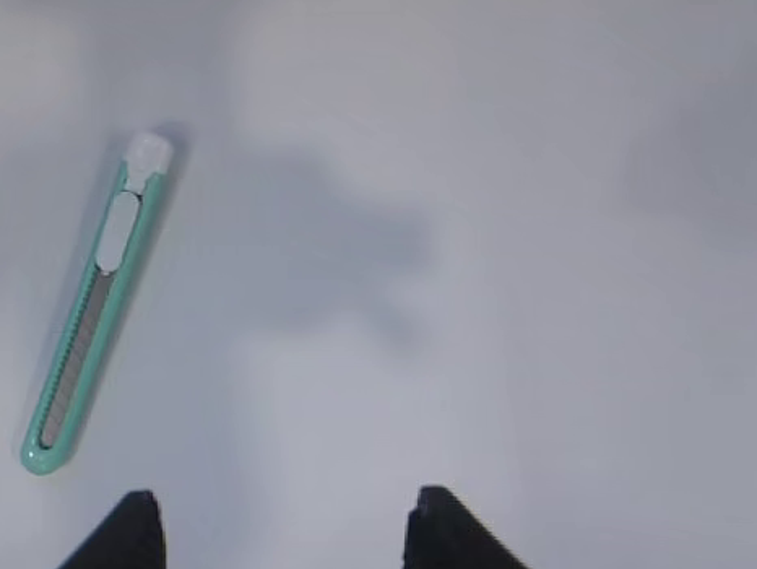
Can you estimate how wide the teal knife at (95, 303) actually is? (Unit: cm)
Roughly 1.6 cm.
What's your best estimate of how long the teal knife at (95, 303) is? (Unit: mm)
127 mm end to end.
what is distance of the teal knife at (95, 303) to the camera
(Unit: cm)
Approximately 28.2 cm.
